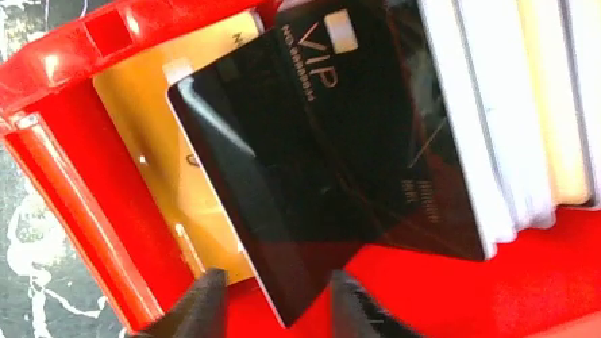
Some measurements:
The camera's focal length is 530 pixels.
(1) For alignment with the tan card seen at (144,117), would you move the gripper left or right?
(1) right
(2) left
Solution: 2
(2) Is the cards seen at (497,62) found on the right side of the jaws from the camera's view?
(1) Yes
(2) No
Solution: 1
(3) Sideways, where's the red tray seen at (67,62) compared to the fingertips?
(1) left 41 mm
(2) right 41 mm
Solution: 1
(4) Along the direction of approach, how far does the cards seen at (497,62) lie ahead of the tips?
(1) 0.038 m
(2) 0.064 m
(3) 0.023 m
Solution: 1
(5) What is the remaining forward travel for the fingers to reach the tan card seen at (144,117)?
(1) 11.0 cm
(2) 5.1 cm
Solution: 2
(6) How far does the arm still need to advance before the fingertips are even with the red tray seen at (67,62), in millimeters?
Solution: 8 mm
